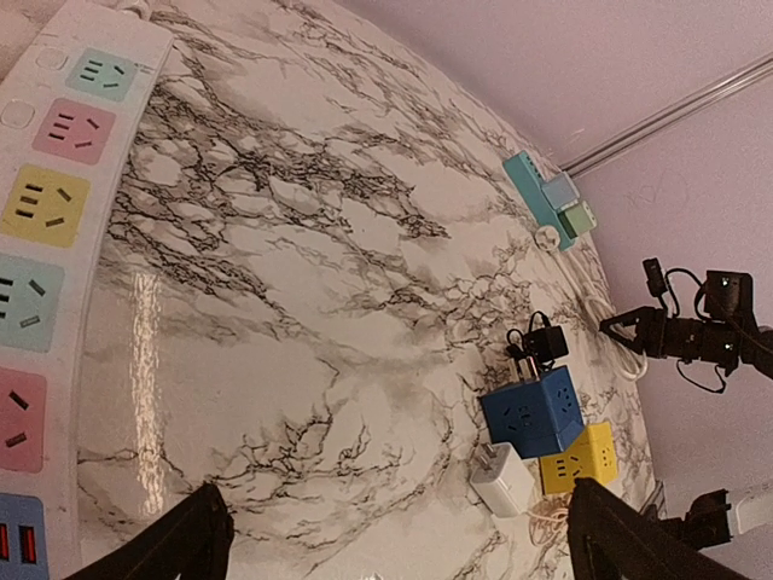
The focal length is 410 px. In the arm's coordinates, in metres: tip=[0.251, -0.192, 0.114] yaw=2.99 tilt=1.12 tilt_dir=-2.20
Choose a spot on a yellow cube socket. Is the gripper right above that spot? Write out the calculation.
Yellow cube socket: at (592, 458)
Where the gripper would land: (235, 497)
Error right in the picture: about 0.285 m
Error up in the picture: about 0.025 m
Picture right, in the arm's axes = (cos(yaw), sin(yaw)) = (cos(2.99), sin(2.99)) = (-0.989, 0.151)
Picture up, in the arm's axes = (-sin(yaw), cos(yaw)) = (-0.151, -0.989)
Move = error right * picture right + error up * picture up = 0.285 * (-0.989, 0.151) + 0.025 * (-0.151, -0.989) = (-0.286, 0.018) m
Target = tip + move = (0.251, -0.192) + (-0.286, 0.018) = (-0.035, -0.174) m
Distance to move = sqrt((-0.286)^2 + 0.018^2) = 0.287 m
Lined up (within 0.02 m)? 0.287 >= 0.02, so no
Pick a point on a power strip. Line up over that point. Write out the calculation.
Power strip: at (76, 91)
Where the gripper would land: (235, 497)
Error right in the picture: about -0.135 m
Error up in the picture: about 0.157 m
Picture right, in the arm's axes = (cos(yaw), sin(yaw)) = (cos(2.99), sin(2.99)) = (-0.989, 0.151)
Picture up, in the arm's axes = (-sin(yaw), cos(yaw)) = (-0.151, -0.989)
Move = error right * picture right + error up * picture up = -0.135 * (-0.989, 0.151) + 0.157 * (-0.151, -0.989) = (0.110, -0.176) m
Target = tip + move = (0.251, -0.192) + (0.110, -0.176) = (0.361, -0.368) m
Distance to move = sqrt(0.110^2 + (-0.176)^2) = 0.208 m
Already lined up (within 0.02 m)? 0.208 >= 0.02, so no
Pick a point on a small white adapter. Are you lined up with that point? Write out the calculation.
Small white adapter: at (503, 482)
Where the gripper would land: (235, 497)
Error right in the picture: about 0.178 m
Error up in the picture: about 0.012 m
Picture right, in the arm's axes = (cos(yaw), sin(yaw)) = (cos(2.99), sin(2.99)) = (-0.989, 0.151)
Picture up, in the arm's axes = (-sin(yaw), cos(yaw)) = (-0.151, -0.989)
Move = error right * picture right + error up * picture up = 0.178 * (-0.989, 0.151) + 0.012 * (-0.151, -0.989) = (-0.178, 0.015) m
Target = tip + move = (0.251, -0.192) + (-0.178, 0.015) = (0.073, -0.177) m
Distance to move = sqrt((-0.178)^2 + 0.015^2) = 0.179 m
Lined up (within 0.02 m)? 0.179 >= 0.02, so no
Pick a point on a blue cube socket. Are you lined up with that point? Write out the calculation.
Blue cube socket: at (535, 416)
Where the gripper would land: (235, 497)
Error right in the picture: about 0.202 m
Error up in the picture: about 0.059 m
Picture right, in the arm's axes = (cos(yaw), sin(yaw)) = (cos(2.99), sin(2.99)) = (-0.989, 0.151)
Picture up, in the arm's axes = (-sin(yaw), cos(yaw)) = (-0.151, -0.989)
Move = error right * picture right + error up * picture up = 0.202 * (-0.989, 0.151) + 0.059 * (-0.151, -0.989) = (-0.209, -0.028) m
Target = tip + move = (0.251, -0.192) + (-0.209, -0.028) = (0.042, -0.220) m
Distance to move = sqrt((-0.209)^2 + (-0.028)^2) = 0.211 m
Lined up (within 0.02 m)? 0.211 >= 0.02, so no
